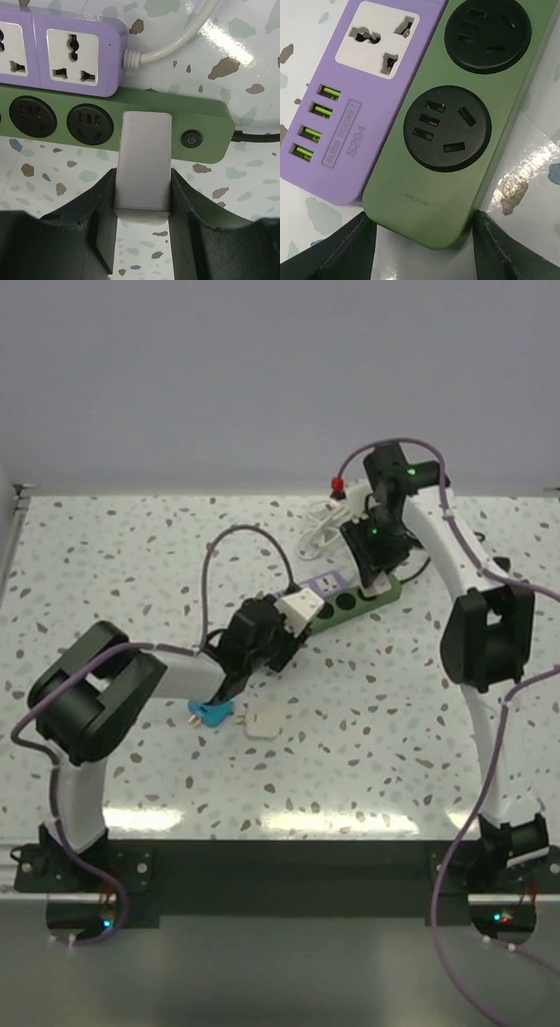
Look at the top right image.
The horizontal offset in the image from the tool tip to the purple strip at (331, 146) is 4.2 cm to the left.
The approach-axis offset between the TCP and the purple strip at (331, 146) is 2.2 cm.
From the fingertips, the distance to the green strip at (420, 194) comes to 2.2 cm.
